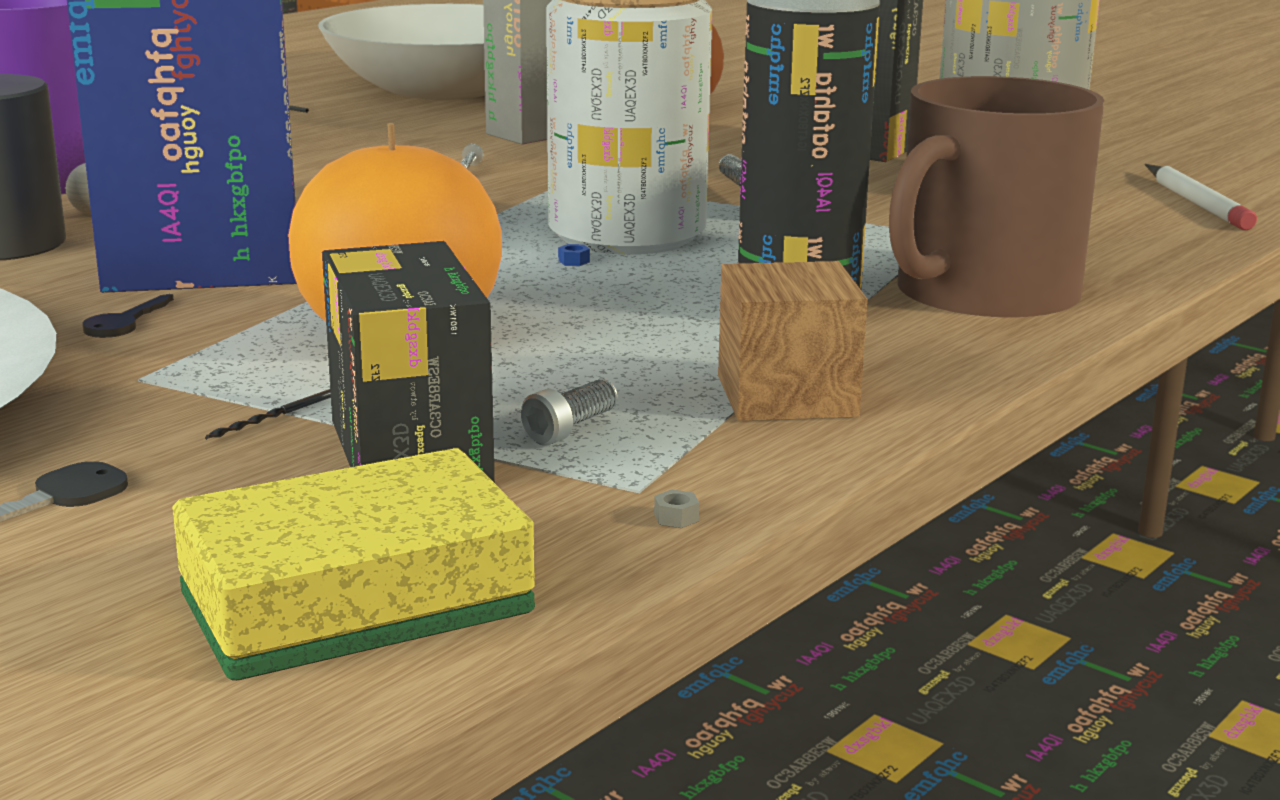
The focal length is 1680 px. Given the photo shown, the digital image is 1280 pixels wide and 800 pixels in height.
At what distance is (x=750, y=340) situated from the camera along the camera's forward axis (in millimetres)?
594

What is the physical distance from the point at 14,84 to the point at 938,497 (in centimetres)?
46.7

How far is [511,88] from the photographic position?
0.991m

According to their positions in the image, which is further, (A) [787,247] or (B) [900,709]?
(B) [900,709]

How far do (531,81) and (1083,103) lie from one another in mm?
366

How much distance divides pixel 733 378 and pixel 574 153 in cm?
20.7

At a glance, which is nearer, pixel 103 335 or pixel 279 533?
pixel 279 533

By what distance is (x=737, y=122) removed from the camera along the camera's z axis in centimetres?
105.9

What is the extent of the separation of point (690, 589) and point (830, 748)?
1139 millimetres

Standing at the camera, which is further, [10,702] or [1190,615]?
[1190,615]

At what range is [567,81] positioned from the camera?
0.767 m

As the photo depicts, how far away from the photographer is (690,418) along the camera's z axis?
60.6cm

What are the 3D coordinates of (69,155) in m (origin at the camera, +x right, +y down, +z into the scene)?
(-0.297, -0.127, 0.877)

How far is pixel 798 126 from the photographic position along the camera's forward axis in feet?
2.193

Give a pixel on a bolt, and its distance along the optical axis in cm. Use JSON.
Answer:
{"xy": [472, 155], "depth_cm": 94.0}

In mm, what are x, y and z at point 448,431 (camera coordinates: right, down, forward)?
(-61, 10, 538)

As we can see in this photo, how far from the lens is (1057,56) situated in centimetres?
85.5

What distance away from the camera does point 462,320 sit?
52.6cm
